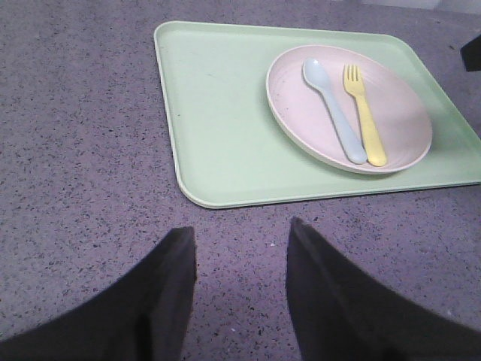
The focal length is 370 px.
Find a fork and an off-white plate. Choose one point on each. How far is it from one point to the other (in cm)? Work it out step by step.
Fork: at (353, 77), depth: about 47.7 cm
Off-white plate: at (400, 114), depth: about 45.2 cm
Offset across the image: about 7.1 cm
Depth offset = 47.7 - 45.2 = 2.5 cm
Distance = sqrt(offset across the image^2 + depth offset^2) = sqrt(7.1^2 + 2.5^2) = 7.5 cm
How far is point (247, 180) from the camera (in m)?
0.354
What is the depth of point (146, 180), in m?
0.332
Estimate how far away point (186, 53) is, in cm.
44.7
